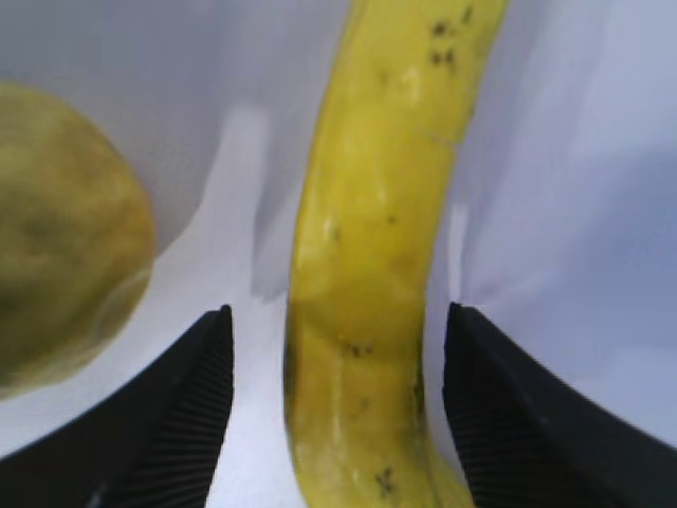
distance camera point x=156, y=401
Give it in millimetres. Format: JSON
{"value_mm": 80}

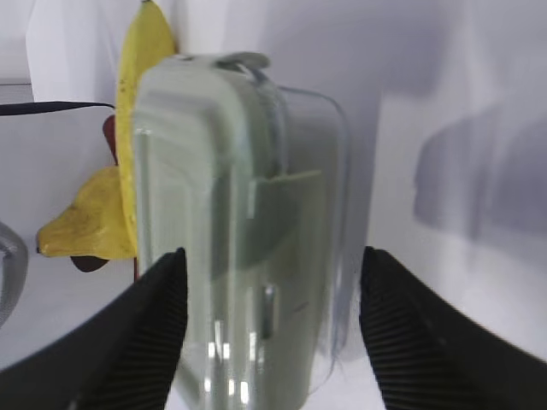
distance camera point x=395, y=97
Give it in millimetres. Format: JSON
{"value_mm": 137}

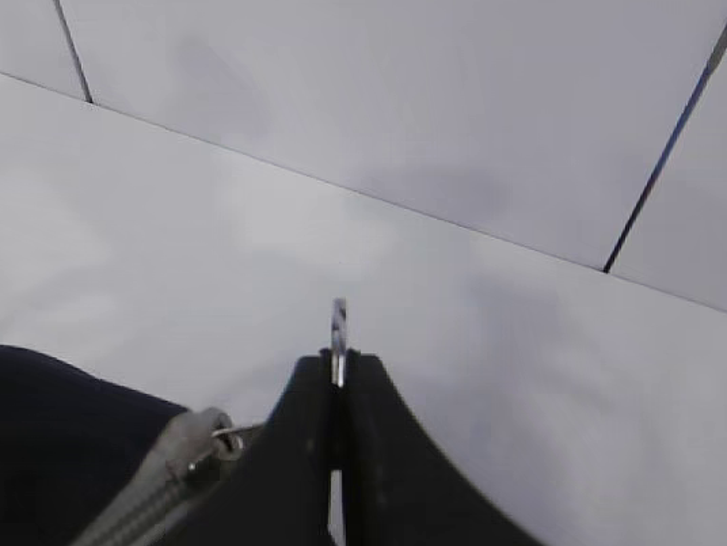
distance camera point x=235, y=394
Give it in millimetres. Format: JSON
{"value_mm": 364}

